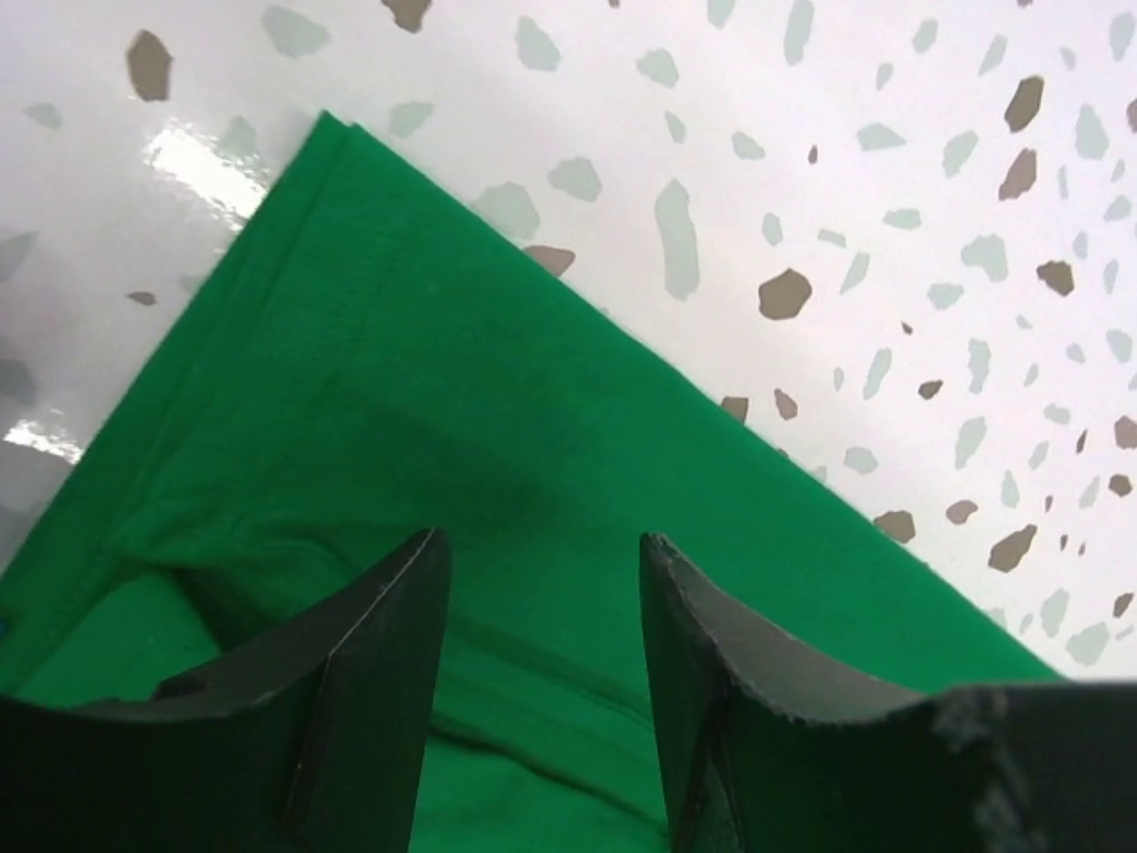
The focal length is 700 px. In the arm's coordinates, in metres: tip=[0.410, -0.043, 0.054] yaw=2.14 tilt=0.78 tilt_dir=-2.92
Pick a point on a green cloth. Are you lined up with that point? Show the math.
Green cloth: pixel (377, 374)
Where the gripper would land if lowered vertically: (501, 508)
Error right in the picture ≈ -0.031 m
Error up in the picture ≈ 0.035 m
Picture right, in the arm's axes = (cos(yaw), sin(yaw)) = (cos(2.14), sin(2.14)) = (-0.539, 0.842)
Picture up, in the arm's axes = (-sin(yaw), cos(yaw)) = (-0.842, -0.539)
Move = error right · picture right + error up · picture up = -0.031 · (-0.539, 0.842) + 0.035 · (-0.842, -0.539) = (-0.013, -0.045) m
Goal = tip + move = (0.410, -0.043) + (-0.013, -0.045) = (0.397, -0.088) m
Distance to move = √((-0.013)² + (-0.045)²) = 0.047 m
Lined up (within 0.02 m)? 0.047 ≥ 0.02, so no
